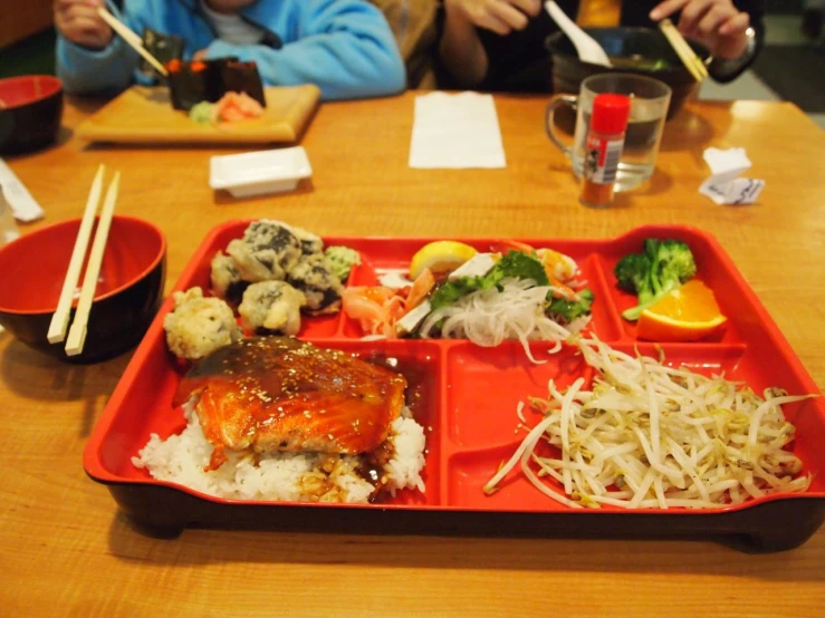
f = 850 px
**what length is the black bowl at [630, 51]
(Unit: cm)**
15.6 cm.

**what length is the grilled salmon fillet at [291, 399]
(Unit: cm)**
12.4 cm.

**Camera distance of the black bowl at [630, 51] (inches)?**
35.1 in.

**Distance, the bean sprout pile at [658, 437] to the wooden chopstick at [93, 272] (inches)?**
13.9 in.

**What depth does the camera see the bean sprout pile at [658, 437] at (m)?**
0.459 m.

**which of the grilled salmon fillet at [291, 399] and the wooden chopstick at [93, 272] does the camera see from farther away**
The wooden chopstick.

